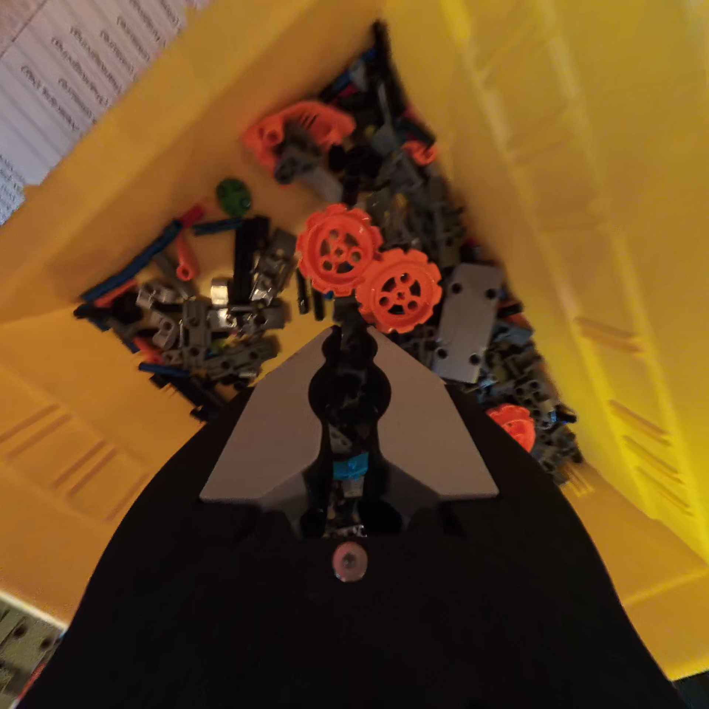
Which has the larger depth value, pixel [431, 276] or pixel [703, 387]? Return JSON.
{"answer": "pixel [431, 276]"}
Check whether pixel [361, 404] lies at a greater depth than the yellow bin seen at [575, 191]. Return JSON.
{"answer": true}
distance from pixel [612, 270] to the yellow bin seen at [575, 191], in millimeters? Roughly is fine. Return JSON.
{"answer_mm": 26}
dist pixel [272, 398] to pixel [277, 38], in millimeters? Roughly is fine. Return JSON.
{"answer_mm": 104}
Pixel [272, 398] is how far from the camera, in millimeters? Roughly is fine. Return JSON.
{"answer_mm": 90}
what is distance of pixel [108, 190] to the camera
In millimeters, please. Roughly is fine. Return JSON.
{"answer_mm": 97}
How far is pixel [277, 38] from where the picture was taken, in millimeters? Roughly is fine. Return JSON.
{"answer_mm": 85}
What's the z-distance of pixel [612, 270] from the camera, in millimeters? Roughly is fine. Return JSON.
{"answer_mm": 89}
